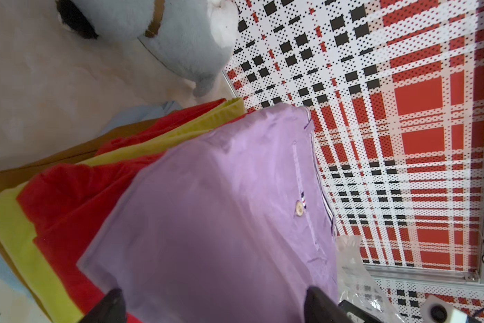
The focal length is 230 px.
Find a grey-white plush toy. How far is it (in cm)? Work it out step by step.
Location: (165, 4)
Edges: (72, 30), (237, 30)
Apparent size = 237 − 72 = 165 px
Actual size ≈ 21.8 cm
Depth = focal length × actual size ÷ apparent size = 230 × 21.8 ÷ 165 = 30.4 cm
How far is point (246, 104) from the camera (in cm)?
63.9
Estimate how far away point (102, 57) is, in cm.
31.0
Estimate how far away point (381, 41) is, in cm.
43.1
